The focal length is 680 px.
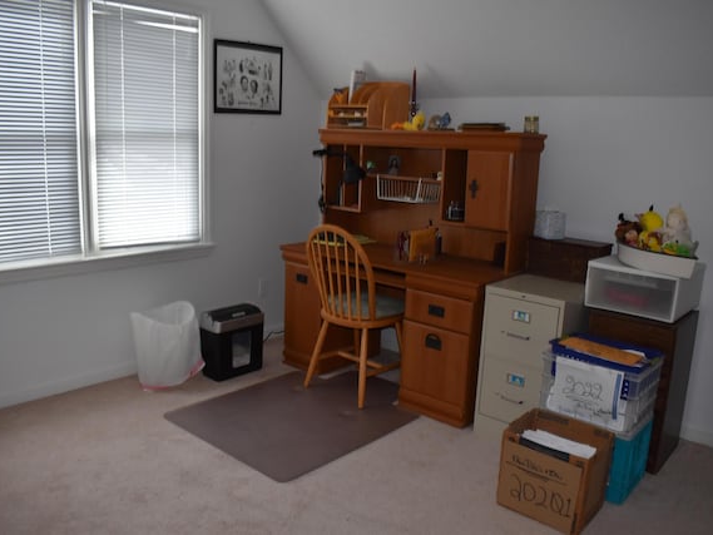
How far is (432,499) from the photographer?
2.67 m

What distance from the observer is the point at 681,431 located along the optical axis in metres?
3.30

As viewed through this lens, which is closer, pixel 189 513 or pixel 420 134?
pixel 189 513

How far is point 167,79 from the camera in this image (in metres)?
3.73

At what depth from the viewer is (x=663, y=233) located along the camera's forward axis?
9.36ft

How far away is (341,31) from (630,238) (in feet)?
6.52

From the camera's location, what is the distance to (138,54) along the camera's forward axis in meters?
3.57

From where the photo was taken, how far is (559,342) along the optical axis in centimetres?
282

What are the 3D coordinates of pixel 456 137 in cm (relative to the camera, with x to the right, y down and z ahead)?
(50, -65, 342)

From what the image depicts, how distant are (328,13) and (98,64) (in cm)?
127

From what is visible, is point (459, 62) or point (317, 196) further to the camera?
point (317, 196)

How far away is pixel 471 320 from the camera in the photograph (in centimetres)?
317

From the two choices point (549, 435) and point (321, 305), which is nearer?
point (549, 435)

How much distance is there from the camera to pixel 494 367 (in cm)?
317

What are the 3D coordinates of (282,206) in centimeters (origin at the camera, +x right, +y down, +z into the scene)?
(-48, -40, 447)

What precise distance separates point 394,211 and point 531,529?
6.88 feet

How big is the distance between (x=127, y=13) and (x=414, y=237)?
1.86m

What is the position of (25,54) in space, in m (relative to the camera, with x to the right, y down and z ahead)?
(-1.53, -0.98, 3.13)

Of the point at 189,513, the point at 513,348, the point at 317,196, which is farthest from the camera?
the point at 317,196

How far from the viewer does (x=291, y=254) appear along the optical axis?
3896mm

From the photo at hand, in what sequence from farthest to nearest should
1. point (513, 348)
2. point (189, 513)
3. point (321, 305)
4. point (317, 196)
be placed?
point (317, 196)
point (321, 305)
point (513, 348)
point (189, 513)

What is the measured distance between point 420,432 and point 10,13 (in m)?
2.69

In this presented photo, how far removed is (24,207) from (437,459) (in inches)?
89.0
